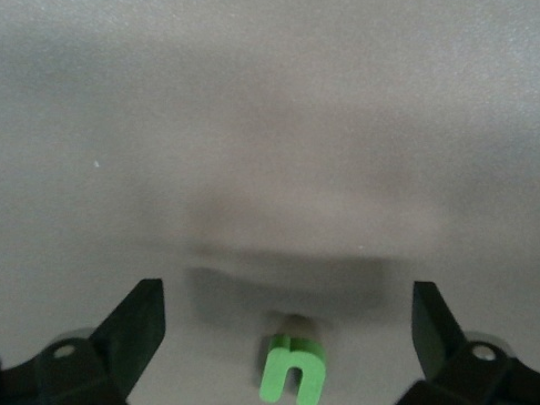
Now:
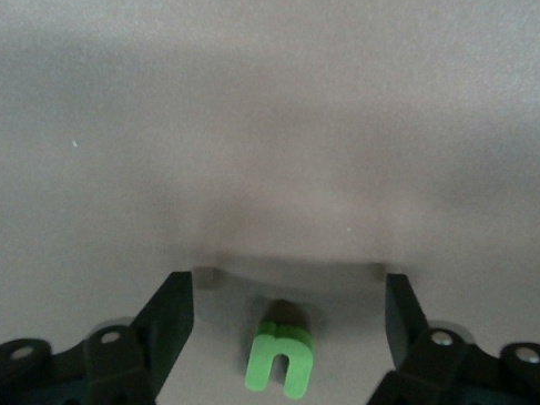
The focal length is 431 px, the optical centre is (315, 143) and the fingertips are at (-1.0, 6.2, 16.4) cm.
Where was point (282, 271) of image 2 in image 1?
[288, 273]
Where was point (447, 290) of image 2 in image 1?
[453, 290]
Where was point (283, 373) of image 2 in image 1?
[296, 384]
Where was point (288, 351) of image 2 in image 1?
[302, 364]
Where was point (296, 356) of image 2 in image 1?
[309, 369]
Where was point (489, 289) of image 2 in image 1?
[501, 291]
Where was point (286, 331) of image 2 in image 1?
[299, 344]
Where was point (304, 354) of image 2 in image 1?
[317, 366]
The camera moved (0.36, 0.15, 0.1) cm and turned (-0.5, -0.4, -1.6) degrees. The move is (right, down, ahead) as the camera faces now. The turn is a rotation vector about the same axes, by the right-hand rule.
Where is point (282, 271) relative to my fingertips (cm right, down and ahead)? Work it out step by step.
Same point in image 1: (288, 273)
Lens distortion: small
With the camera's turn undone = (288, 273) rotated by (0.5, 0.4, 1.6) degrees = (288, 268)
Parallax in x = 288 - 282 = 6 px, too small to triangulate
Estimated depth: about 15.4 cm
Right of the camera = (x - centre x) * depth / focal length = (282 - 315) * 15.4 / 431 = -1.2 cm
Down from the camera = (y - centre y) * depth / focal length = (271 - 143) * 15.4 / 431 = 4.6 cm
From the fingertips = (right, down, depth) - fingertips = (-1.2, 4.6, 15.4) - (-1.0, 6.2, 16.4) = (-0.2, -1.6, -1.0) cm
Between the fingers? maybe
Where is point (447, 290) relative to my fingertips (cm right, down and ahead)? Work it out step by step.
Same point in image 1: (453, 290)
Lens distortion: small
With the camera's turn undone = (453, 290) rotated by (0.5, 0.4, 1.6) degrees = (452, 290)
Parallax in x = 452 - 447 = 5 px, too small to triangulate
Estimated depth: about 15.5 cm
Right of the camera = (x - centre x) * depth / focal length = (447 - 315) * 15.5 / 431 = 4.7 cm
Down from the camera = (y - centre y) * depth / focal length = (290 - 143) * 15.5 / 431 = 5.3 cm
From the fingertips = (right, down, depth) - fingertips = (4.7, 5.3, 15.5) - (-1.0, 6.2, 16.4) = (5.7, -0.9, -0.9) cm
Between the fingers? no
